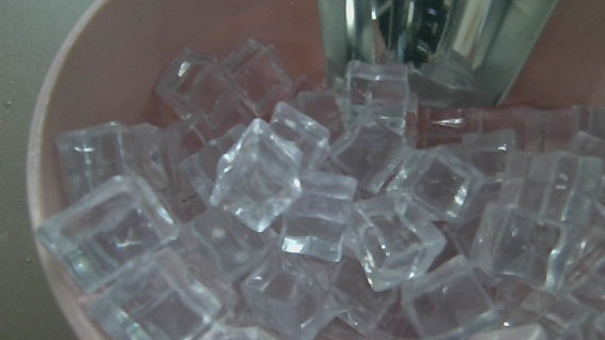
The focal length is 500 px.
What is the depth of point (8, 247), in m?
0.227
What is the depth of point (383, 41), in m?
0.181
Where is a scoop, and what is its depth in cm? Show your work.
Pixel: (456, 4)
Edges: (321, 18), (547, 18)
Apparent size = 547 − 321 = 226 px
Physical size ≈ 7.6 cm
Distance from the camera = focal length × physical size ÷ apparent size = 500 × 7.6 ÷ 226 = 16.8 cm
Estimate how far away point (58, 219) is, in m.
0.138
